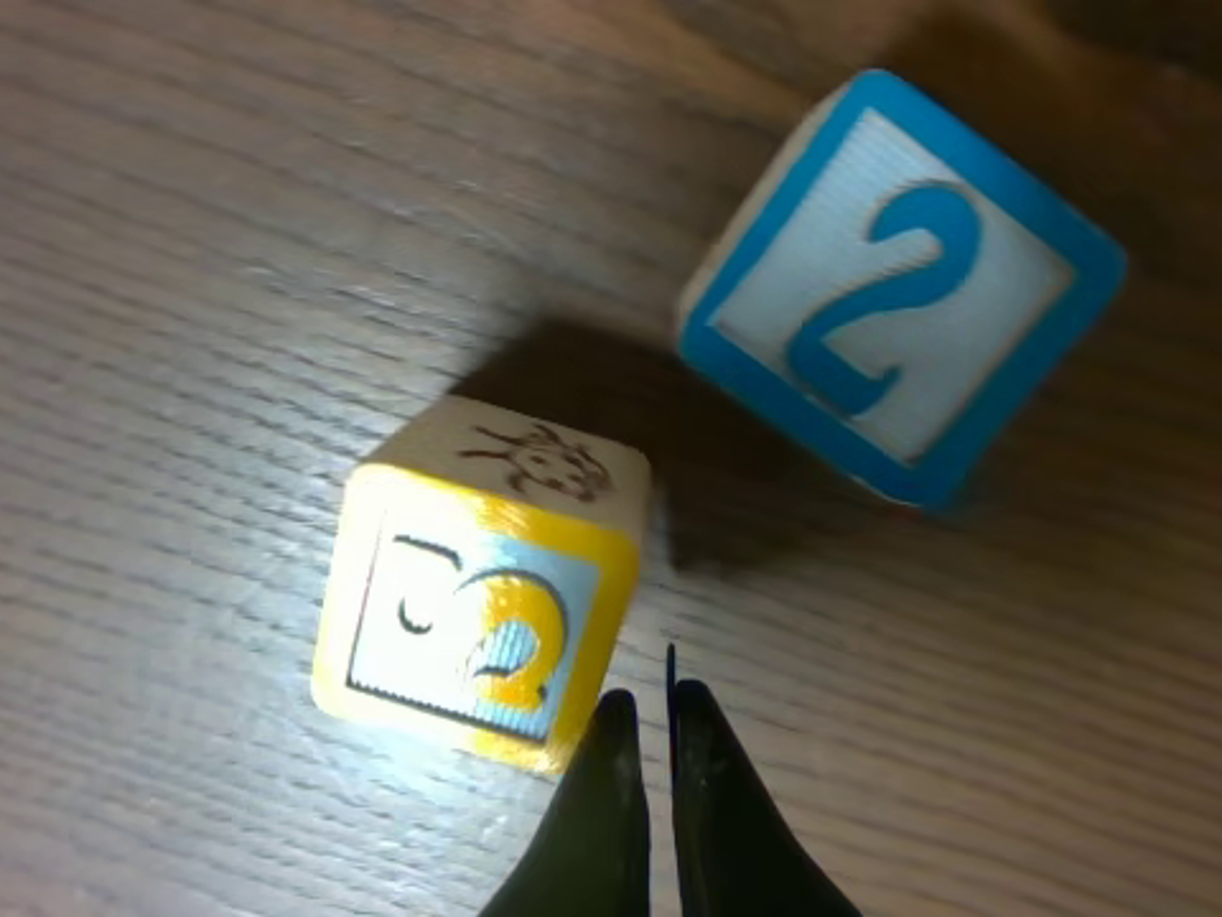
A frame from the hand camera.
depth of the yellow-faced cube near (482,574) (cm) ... 8.2
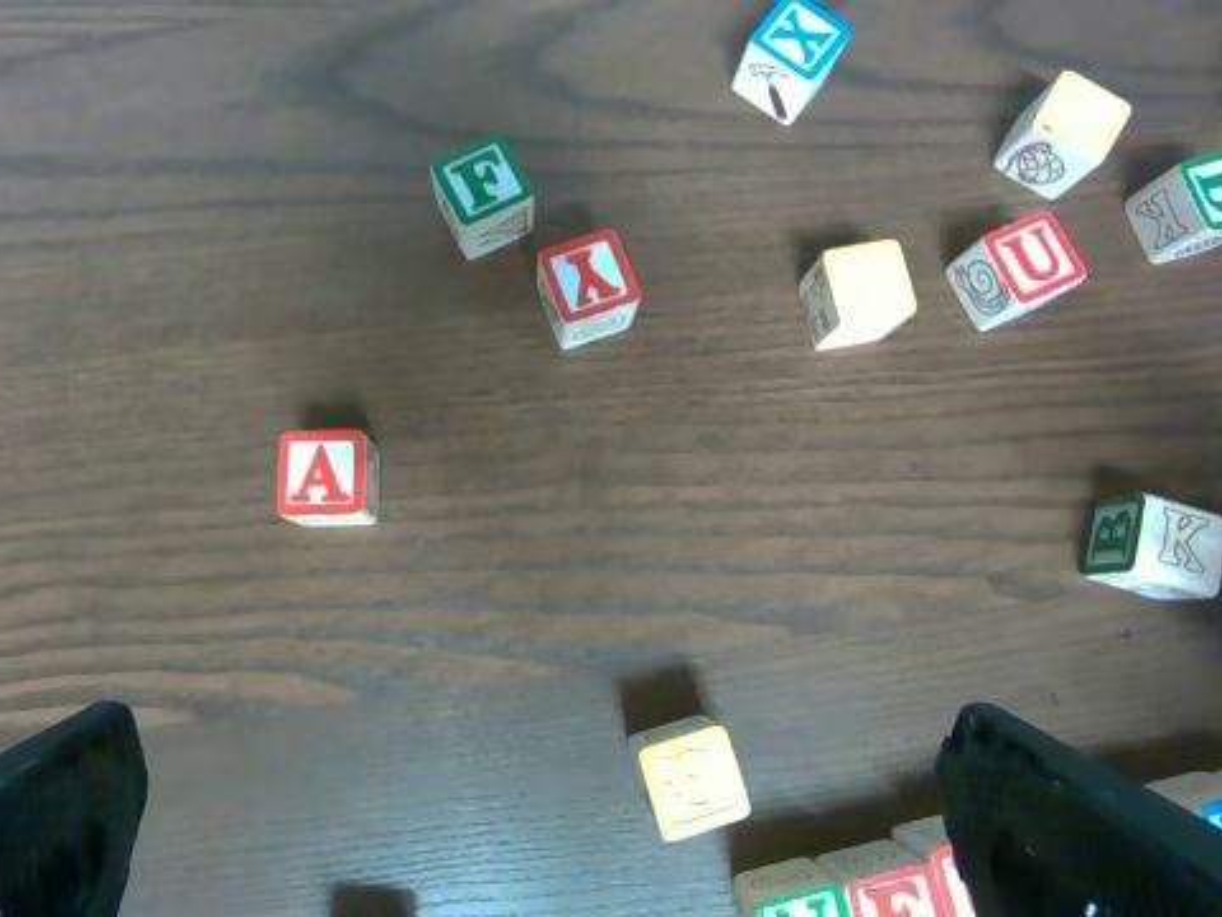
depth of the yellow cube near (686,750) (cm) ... 27.3
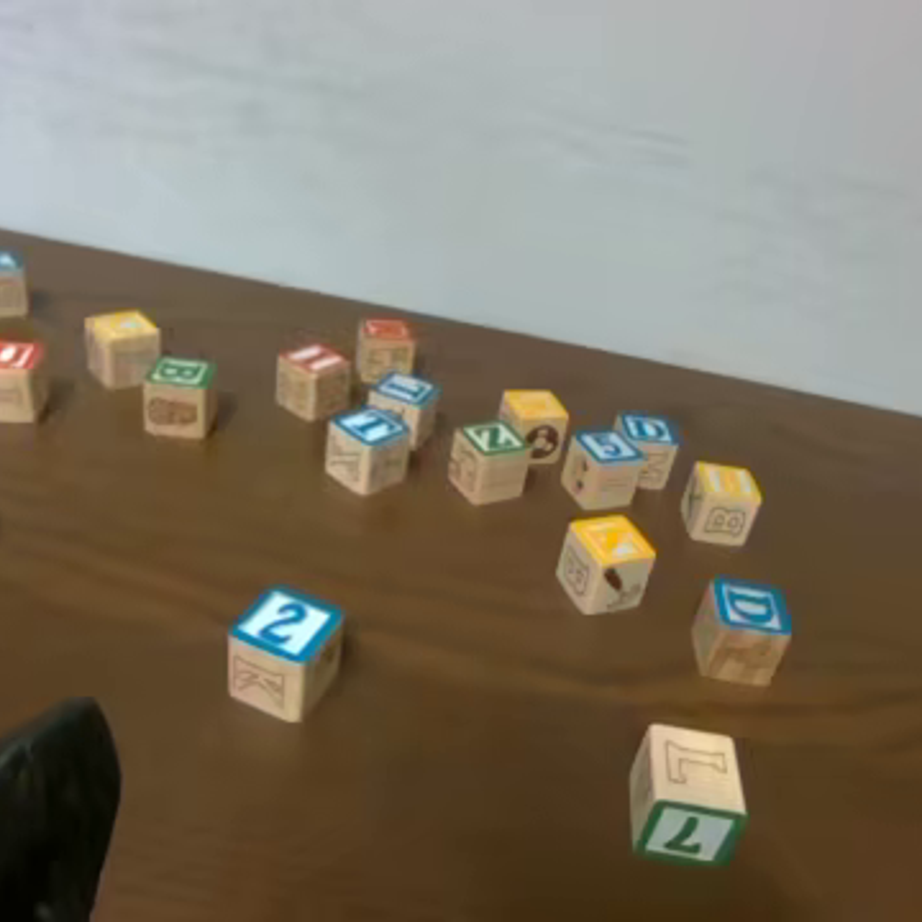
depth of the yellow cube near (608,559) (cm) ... 35.3
